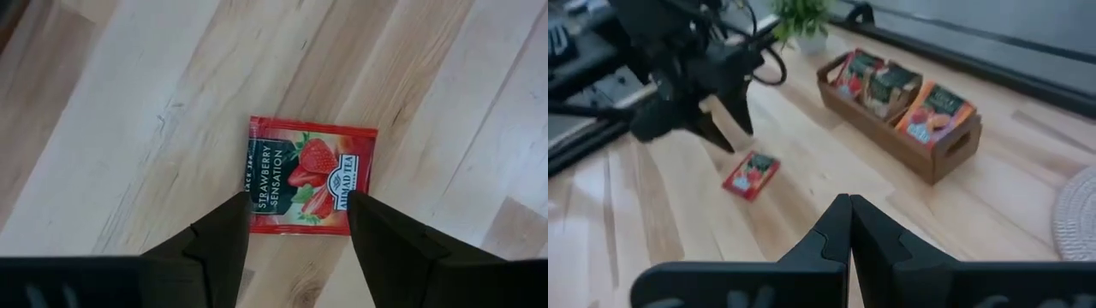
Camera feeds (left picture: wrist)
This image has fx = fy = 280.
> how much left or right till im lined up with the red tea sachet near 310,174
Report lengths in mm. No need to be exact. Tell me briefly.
From here, 10 mm to the right.
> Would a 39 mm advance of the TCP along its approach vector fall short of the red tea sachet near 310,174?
yes
